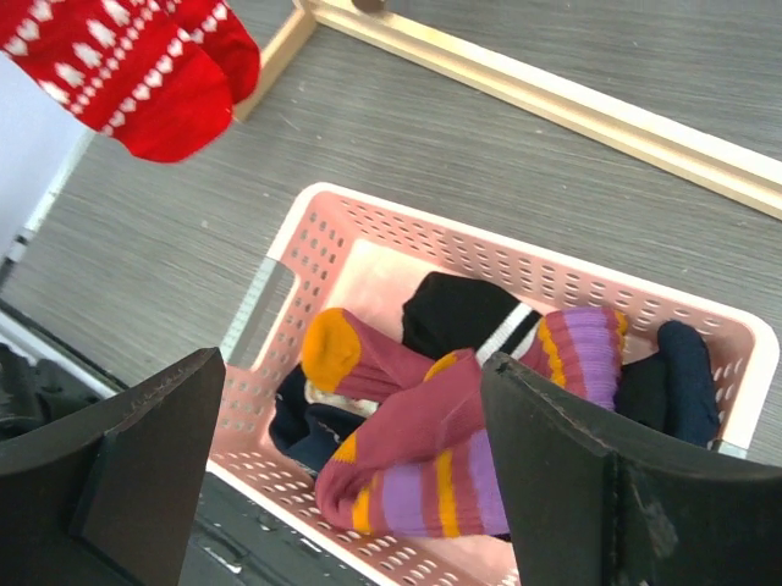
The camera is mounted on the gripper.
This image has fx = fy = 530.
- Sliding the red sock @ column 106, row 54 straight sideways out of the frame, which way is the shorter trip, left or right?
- left
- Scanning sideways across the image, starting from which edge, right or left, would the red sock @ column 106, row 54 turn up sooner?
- left
